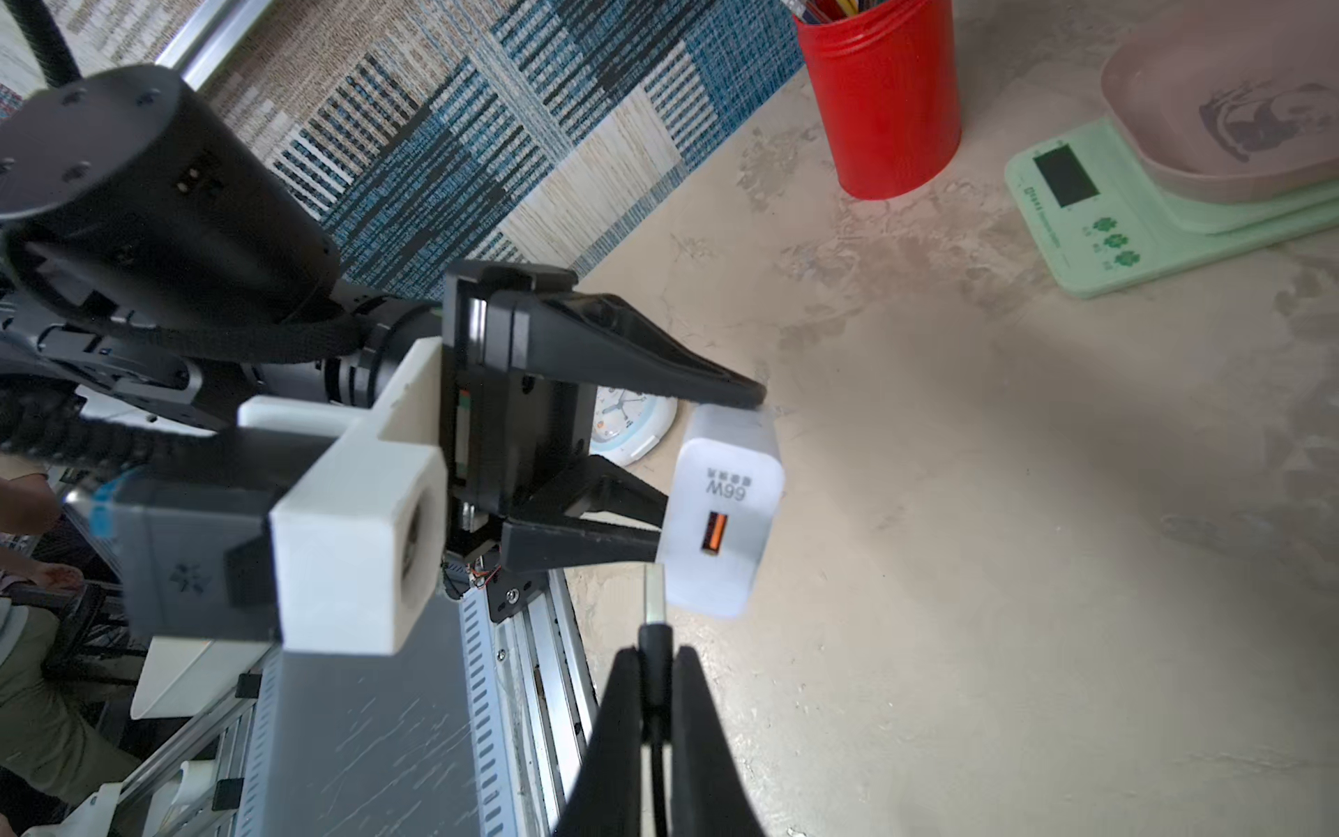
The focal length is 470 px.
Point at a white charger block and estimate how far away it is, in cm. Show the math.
Location: (727, 472)
Endpoints: (670, 496), (773, 519)
Size in the image = √((773 - 670)² + (519 - 496)²) = 106 px
True size ≈ 2.9 cm
Depth = focal length · true size / size in the image = 470 · 2.9 / 106 = 12.9 cm
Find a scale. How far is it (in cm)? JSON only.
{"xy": [1118, 234], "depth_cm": 30.1}
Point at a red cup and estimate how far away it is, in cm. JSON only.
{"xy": [881, 56], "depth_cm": 34.3}
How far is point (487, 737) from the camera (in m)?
0.424
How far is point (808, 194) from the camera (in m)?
0.497
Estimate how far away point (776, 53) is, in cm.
63.4
